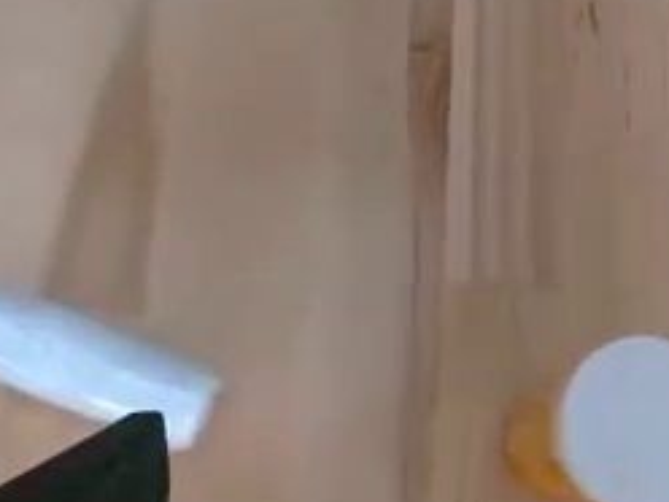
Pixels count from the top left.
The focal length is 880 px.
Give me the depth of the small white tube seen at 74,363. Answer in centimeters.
approx. 24.9 centimeters
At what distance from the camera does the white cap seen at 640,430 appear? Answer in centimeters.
approx. 21.0 centimeters
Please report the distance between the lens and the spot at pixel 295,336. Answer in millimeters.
approx. 277 millimeters
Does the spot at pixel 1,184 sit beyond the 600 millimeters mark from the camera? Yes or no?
no
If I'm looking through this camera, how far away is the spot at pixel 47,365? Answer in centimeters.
approx. 24.8 centimeters
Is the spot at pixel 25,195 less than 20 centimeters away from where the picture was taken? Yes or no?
no
